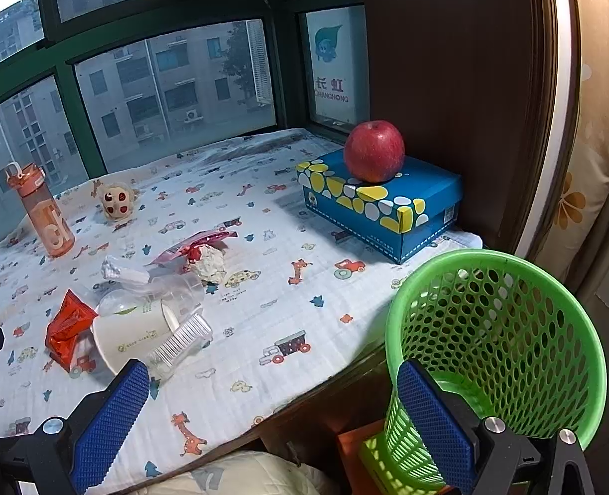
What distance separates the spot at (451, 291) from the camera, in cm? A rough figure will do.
35cm

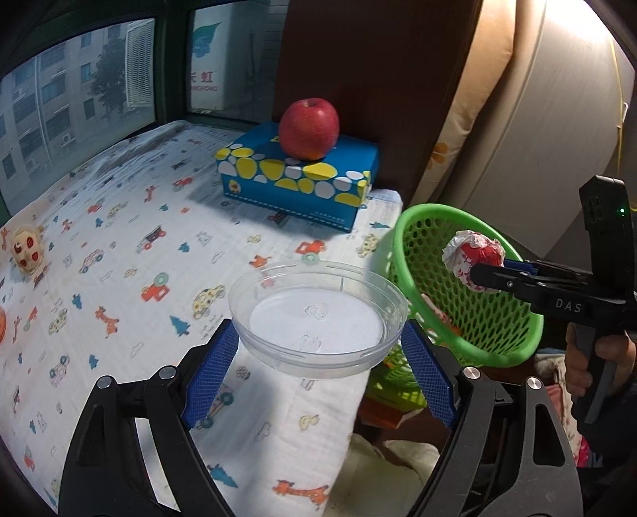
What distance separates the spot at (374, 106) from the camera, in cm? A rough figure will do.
35cm

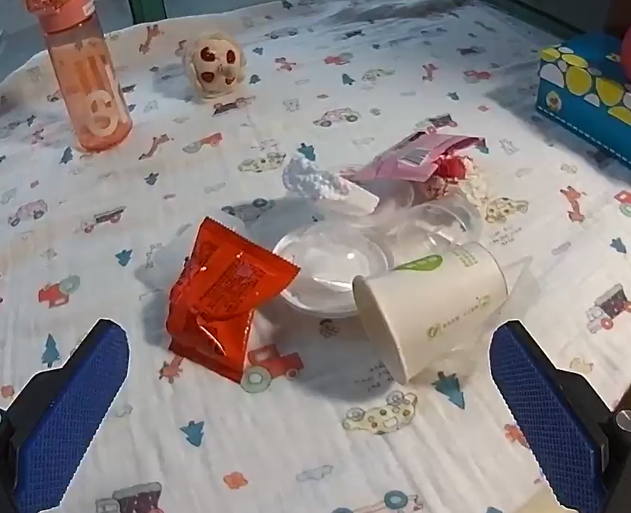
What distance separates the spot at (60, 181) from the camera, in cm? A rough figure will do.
46cm

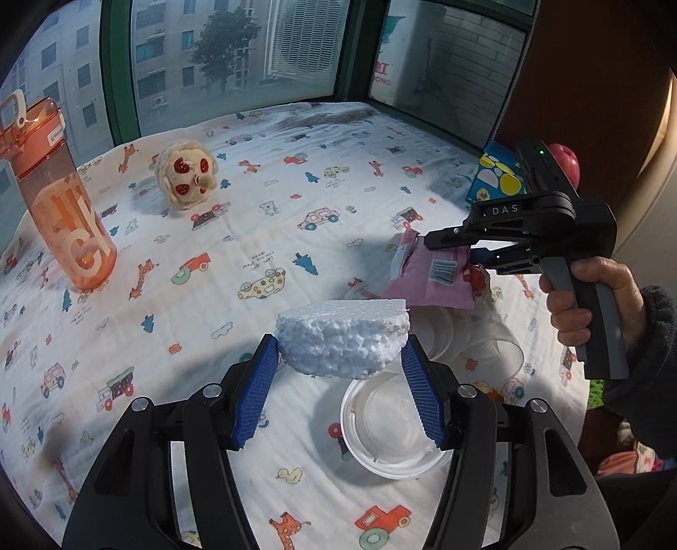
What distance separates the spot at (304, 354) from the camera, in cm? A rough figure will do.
10cm

